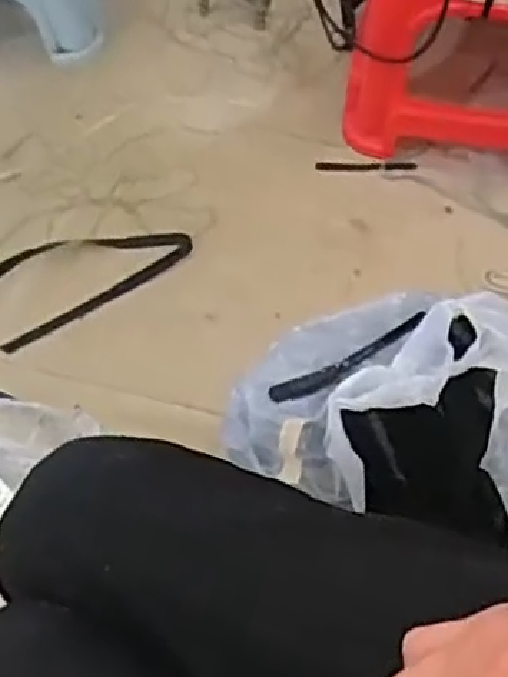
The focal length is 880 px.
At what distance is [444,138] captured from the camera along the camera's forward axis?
1072 millimetres

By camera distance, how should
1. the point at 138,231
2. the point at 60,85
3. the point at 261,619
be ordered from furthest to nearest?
the point at 60,85, the point at 138,231, the point at 261,619

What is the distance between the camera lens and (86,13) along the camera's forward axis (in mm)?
1252

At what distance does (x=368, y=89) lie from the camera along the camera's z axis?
42.92 inches

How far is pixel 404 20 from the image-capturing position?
3.296 feet

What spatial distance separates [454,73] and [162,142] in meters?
0.405

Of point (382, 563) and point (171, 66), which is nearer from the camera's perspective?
point (382, 563)

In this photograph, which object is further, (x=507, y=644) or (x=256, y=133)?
(x=256, y=133)

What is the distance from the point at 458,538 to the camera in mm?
420

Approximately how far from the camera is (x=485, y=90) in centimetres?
119.5

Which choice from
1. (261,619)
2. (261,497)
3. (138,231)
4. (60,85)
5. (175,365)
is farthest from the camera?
(60,85)

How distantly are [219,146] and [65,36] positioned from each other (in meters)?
0.298

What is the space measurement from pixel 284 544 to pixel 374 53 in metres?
0.809

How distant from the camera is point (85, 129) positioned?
1.155m

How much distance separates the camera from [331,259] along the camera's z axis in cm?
104.7

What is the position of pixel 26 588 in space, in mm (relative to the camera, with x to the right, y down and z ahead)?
(-100, 111, 393)

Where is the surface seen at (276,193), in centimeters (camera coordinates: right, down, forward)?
(2.9, -17.8, 108.1)

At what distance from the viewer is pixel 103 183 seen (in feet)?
3.614

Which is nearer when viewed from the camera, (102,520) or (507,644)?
(507,644)

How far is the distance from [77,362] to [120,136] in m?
0.347

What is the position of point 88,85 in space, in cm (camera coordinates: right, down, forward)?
(-22.7, -34.8, 121.7)

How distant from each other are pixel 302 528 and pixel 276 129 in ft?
2.773

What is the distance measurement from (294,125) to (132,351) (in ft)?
1.359
